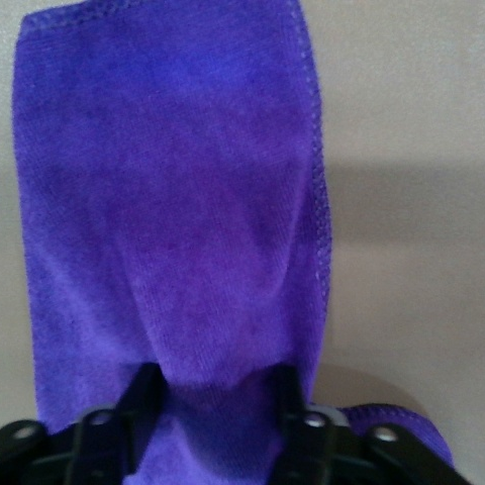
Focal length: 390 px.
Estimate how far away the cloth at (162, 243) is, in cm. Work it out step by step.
True span: about 11.4 cm
Edges: (25, 254), (330, 230)
Span in pixels = sqrt((330 - 25)^2 + (254 - 230)^2) = 306 px
Distance = focal length * true span / span in pixels = 390 * 11.4 / 306 = 14.5 cm
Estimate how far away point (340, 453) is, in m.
0.105
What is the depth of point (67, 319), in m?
0.149
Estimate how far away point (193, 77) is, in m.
0.128
